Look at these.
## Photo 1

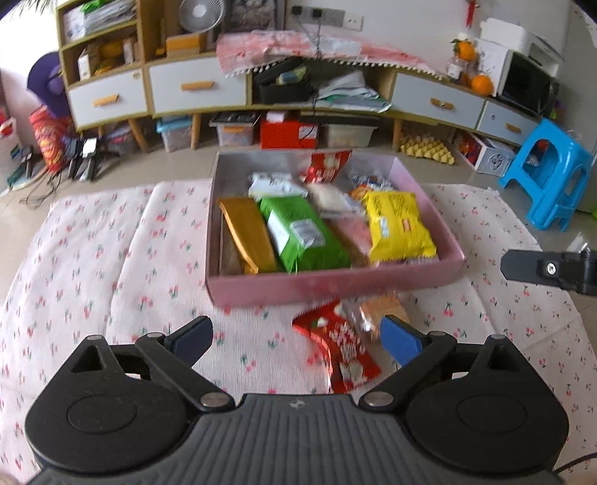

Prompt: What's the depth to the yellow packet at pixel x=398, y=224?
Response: Somewhere near 25.0 centimetres.

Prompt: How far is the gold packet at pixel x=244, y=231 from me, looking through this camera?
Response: I'd say 25.0 centimetres.

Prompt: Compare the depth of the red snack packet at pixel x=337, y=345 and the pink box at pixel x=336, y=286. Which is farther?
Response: The pink box is further.

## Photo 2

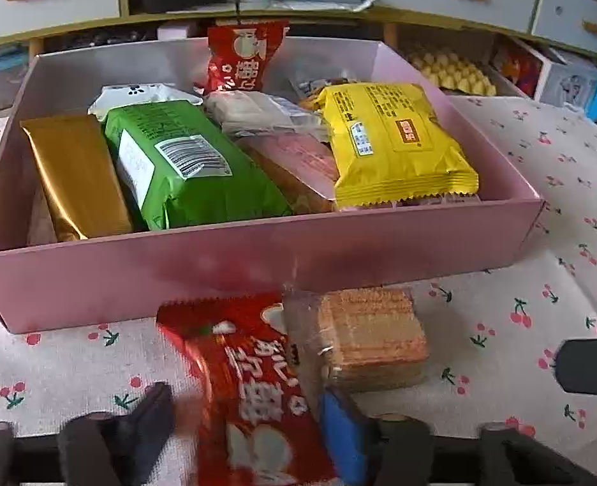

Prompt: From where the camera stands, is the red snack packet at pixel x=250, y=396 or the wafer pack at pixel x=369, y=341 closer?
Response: Pretty sure it's the red snack packet.

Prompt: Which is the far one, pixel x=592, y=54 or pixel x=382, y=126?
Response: My answer is pixel x=592, y=54.

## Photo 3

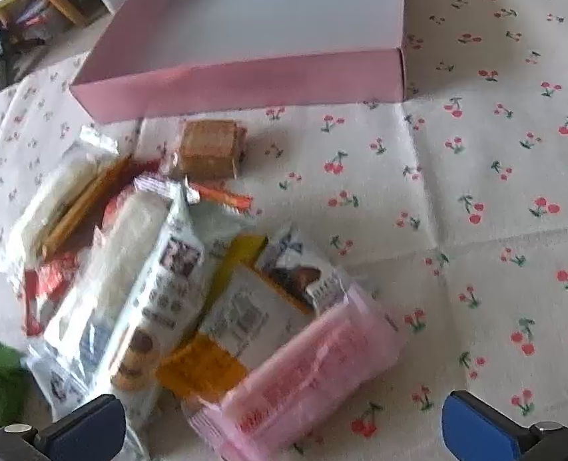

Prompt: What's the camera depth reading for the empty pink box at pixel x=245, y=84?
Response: About 33.4 centimetres from the camera.

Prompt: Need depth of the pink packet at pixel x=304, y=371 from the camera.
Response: It's roughly 21.0 centimetres from the lens.

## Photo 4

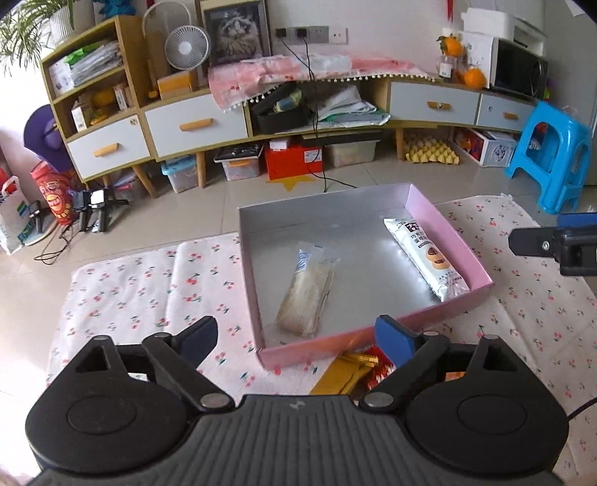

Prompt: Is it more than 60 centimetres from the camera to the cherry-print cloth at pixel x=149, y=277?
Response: no

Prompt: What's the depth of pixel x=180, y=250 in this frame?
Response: 36.1 centimetres or so.

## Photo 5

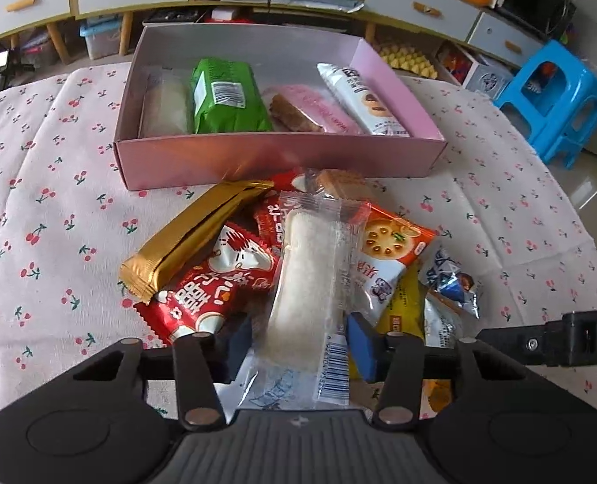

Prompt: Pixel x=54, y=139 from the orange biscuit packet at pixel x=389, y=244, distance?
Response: The distance is about 28.3 centimetres.

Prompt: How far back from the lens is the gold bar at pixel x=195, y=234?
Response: 17.4 centimetres from the camera.

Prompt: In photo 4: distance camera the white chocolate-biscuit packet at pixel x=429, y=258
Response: 29.3 centimetres from the camera.

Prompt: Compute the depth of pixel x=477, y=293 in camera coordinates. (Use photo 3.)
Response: That's 23.7 centimetres.

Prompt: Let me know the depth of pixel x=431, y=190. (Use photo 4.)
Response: Roughly 98.9 centimetres.

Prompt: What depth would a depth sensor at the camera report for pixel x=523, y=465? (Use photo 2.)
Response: Pixel x=523, y=465 sits about 8.1 centimetres away.

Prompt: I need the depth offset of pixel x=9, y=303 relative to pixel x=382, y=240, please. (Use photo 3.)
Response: Close to 5.3 centimetres.

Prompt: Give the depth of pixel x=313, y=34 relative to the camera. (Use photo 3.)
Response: The depth is 38.3 centimetres.

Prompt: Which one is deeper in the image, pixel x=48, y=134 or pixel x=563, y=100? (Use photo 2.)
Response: The more distant is pixel x=563, y=100.

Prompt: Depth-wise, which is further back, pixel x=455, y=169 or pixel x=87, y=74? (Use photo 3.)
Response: Pixel x=87, y=74, I'd say.

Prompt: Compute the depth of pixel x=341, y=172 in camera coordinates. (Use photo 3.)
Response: Estimated at 30.2 centimetres.

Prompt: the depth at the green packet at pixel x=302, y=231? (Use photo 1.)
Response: That's 24.2 centimetres.

